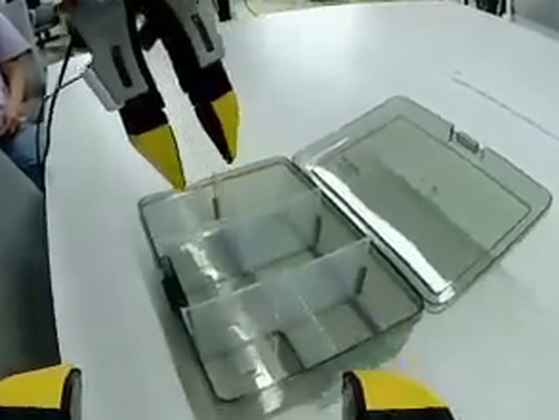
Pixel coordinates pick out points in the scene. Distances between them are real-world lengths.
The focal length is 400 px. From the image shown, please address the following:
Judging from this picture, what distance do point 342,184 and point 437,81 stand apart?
0.369m

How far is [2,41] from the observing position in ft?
3.289

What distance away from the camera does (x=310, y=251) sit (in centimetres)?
29.4

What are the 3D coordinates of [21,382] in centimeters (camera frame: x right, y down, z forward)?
(-6.3, 4.6, 8.0)

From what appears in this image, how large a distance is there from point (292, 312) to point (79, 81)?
0.569 metres

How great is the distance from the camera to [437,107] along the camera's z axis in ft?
1.590

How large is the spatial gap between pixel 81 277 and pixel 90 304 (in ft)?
0.096

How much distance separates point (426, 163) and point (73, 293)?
275 mm

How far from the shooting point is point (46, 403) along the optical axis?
0.247ft

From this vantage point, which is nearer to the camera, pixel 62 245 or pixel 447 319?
pixel 447 319

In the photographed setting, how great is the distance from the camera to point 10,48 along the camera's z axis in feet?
3.361

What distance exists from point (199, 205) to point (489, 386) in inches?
9.27

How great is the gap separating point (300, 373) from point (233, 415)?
5.6 centimetres

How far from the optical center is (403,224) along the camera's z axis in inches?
10.18

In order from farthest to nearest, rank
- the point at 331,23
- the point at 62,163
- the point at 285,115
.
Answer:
the point at 331,23 → the point at 285,115 → the point at 62,163

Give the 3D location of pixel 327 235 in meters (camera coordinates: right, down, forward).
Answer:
(0.033, 0.018, 0.279)

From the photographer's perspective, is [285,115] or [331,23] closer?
[285,115]

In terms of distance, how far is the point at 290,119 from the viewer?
0.456 m

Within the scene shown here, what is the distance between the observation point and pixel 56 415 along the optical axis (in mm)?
72

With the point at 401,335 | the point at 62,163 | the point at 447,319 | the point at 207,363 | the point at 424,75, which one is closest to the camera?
the point at 401,335

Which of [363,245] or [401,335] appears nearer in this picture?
[401,335]

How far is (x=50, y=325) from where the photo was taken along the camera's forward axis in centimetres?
26.8

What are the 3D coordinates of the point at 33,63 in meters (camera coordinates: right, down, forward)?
(-0.830, -0.511, 1.132)
